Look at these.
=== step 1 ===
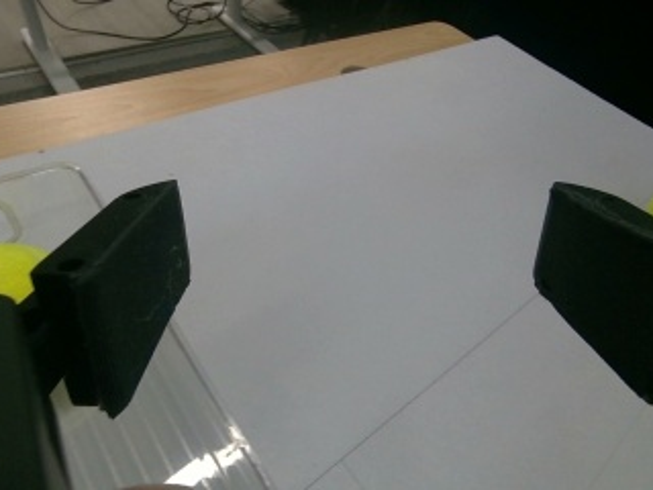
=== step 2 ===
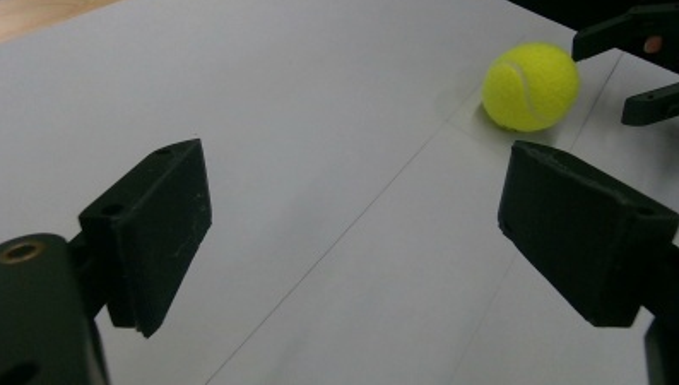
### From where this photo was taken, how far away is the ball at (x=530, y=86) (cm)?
26.1

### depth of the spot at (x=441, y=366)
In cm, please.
19.3

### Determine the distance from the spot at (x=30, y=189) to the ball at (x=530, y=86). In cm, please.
32.9

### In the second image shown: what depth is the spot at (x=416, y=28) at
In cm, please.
38.1

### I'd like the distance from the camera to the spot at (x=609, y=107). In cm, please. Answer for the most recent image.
35.0

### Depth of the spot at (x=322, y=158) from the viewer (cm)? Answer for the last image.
26.1

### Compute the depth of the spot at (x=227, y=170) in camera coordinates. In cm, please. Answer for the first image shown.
35.3

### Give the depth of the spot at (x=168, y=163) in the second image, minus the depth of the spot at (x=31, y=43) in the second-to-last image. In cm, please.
-145.6

